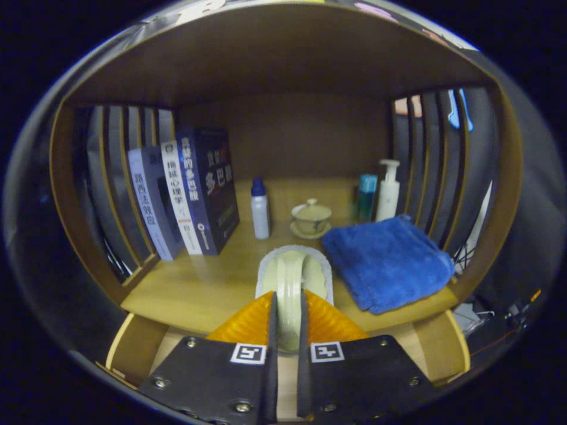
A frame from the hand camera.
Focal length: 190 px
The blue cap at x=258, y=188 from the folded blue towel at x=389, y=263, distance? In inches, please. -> 10.7 in
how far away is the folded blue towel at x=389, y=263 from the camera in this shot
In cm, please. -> 21.9 cm
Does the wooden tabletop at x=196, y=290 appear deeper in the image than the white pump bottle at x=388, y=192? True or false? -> False
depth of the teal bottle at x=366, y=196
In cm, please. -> 38.9 cm
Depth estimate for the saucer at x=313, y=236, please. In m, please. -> 0.379 m
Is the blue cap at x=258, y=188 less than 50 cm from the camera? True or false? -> True
